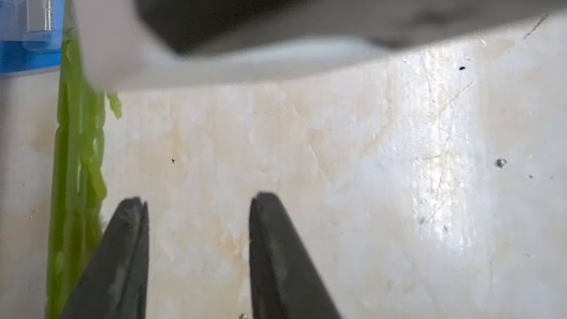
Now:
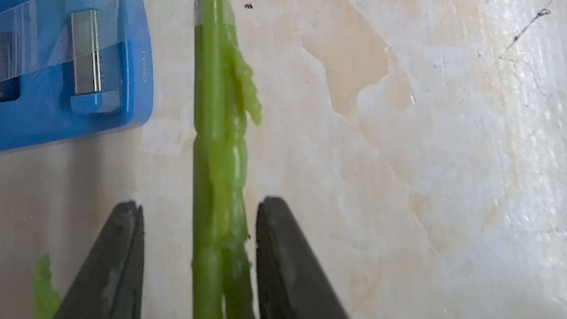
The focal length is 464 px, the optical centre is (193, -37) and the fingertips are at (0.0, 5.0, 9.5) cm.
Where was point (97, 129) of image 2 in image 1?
[44, 64]
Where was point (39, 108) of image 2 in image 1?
out of view
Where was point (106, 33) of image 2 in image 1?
out of view
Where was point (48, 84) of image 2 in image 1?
[1, 22]
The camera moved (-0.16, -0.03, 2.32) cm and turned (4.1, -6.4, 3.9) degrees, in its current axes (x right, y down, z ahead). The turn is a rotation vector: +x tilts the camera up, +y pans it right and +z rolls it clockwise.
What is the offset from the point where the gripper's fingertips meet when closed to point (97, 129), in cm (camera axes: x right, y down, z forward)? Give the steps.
Same point in image 1: (44, 64)
Lens distortion: small, but non-square pixels can throw off triangulation
Estimated depth: about 17.0 cm
Right of the camera: about -3.5 cm
Down from the camera: about 5.7 cm
Offset = (right, down, depth) - fingertips = (-3.5, 5.7, 17.0) - (0.0, 5.0, 9.5) = (-3.5, 0.7, 7.5) cm
Between the fingers? no
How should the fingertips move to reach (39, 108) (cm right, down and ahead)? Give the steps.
Same point in image 1: out of view, so can't triangulate
Estimated depth: about 16.2 cm
Right of the camera: about -5.4 cm
Down from the camera: about 4.8 cm
Offset = (right, down, depth) - fingertips = (-5.4, 4.8, 16.2) - (0.0, 5.0, 9.5) = (-5.4, -0.2, 6.7) cm
Between the fingers? no
